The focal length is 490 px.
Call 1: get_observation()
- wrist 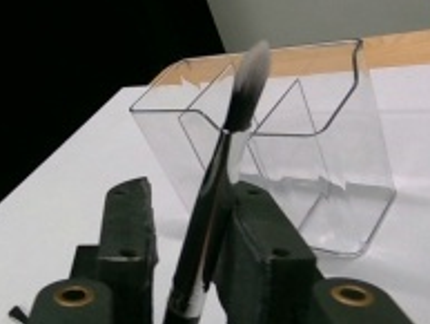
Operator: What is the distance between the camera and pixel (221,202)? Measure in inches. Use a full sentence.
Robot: The estimated depth of pixel (221,202) from the camera is 3.0 inches.
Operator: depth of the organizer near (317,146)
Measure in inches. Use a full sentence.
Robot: The range from the camera to the organizer near (317,146) is 9.3 inches.
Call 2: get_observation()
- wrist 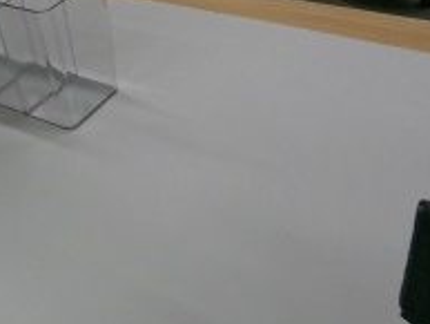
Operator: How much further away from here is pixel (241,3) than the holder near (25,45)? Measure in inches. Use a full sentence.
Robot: Pixel (241,3) sits deeper in the scene than the holder near (25,45), by 8.8 inches.
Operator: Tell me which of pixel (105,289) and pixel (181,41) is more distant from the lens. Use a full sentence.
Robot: Comparing pixel (181,41) and pixel (105,289), the more distant object is pixel (181,41).
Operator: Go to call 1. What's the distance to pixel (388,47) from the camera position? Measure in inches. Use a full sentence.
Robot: Seen from the camera, pixel (388,47) lies at a depth of 19.3 inches.
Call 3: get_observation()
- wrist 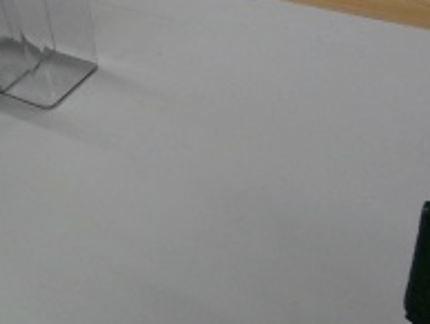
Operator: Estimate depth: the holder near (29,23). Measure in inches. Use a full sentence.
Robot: The picture puts the holder near (29,23) at a depth of 10.4 inches.
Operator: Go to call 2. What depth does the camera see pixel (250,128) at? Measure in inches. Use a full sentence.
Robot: Looking through the camera, pixel (250,128) is about 12.8 inches away.
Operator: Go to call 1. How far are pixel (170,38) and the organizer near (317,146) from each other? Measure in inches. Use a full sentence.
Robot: A string stretched from pixel (170,38) to the organizer near (317,146) would measure 48.8 inches.
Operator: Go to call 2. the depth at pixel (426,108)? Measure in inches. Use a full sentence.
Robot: The depth of pixel (426,108) is 13.5 inches.
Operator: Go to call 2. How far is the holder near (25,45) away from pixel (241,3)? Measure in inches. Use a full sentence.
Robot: Measured point to point, the holder near (25,45) and pixel (241,3) are 10.9 inches apart.
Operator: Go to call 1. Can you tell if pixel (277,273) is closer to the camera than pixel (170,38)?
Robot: yes
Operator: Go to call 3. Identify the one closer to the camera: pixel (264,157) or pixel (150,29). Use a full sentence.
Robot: Of pixel (264,157) and pixel (150,29), the one in front from the camera's view is pixel (264,157).
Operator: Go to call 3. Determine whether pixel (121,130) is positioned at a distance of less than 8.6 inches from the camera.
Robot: no
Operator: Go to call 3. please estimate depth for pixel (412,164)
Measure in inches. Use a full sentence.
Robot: The distance from the camera to pixel (412,164) is 11.1 inches.
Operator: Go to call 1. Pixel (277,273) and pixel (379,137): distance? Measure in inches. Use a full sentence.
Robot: As the crow flies, pixel (277,273) to pixel (379,137) is 8.6 inches.
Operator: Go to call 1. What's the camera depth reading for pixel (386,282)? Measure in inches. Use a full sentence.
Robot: The distance from the camera to pixel (386,282) is 10.2 inches.
